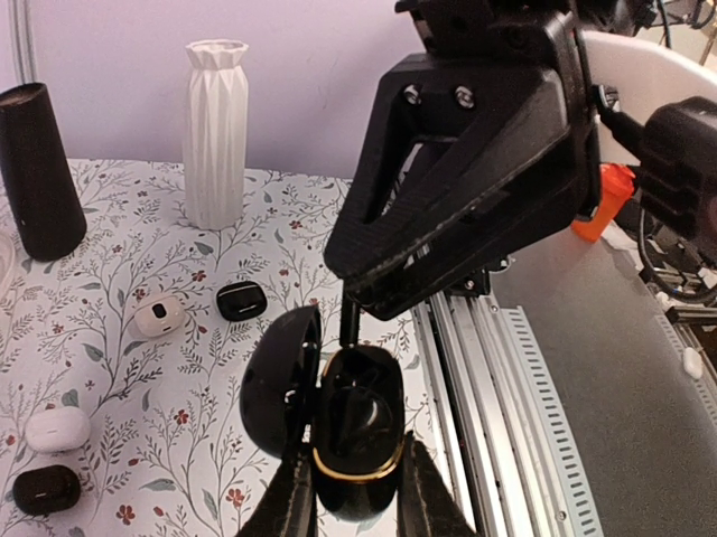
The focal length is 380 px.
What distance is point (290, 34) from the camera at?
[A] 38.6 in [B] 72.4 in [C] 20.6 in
C

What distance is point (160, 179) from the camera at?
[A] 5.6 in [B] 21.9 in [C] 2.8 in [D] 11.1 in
B

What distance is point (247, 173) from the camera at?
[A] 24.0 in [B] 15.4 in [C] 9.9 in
A

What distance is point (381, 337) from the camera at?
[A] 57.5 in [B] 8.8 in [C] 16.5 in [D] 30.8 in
C

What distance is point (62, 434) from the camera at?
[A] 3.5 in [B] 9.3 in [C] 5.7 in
B

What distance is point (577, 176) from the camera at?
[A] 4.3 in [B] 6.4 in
A

